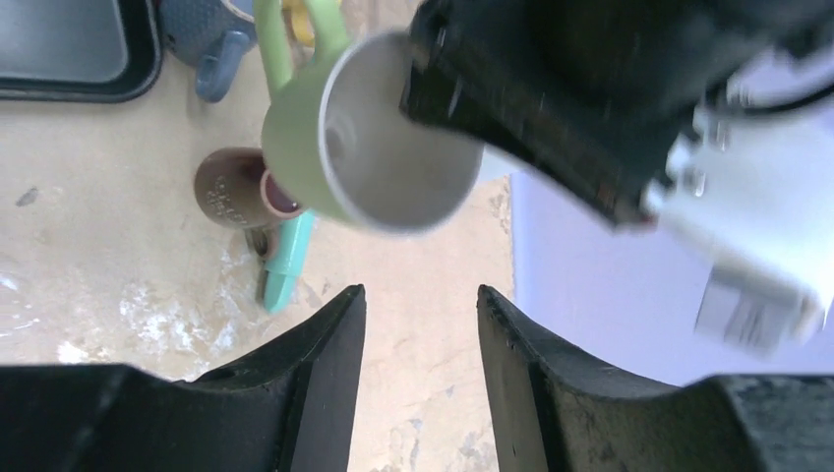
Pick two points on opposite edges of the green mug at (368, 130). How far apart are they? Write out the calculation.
Actual size ≈ 7.3 cm
Opposite edges: (368, 37), (368, 227)
Apparent size = 227 - 37 = 190 px
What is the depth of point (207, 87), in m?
0.296
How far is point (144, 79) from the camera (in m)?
0.285
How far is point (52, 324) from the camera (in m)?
0.278
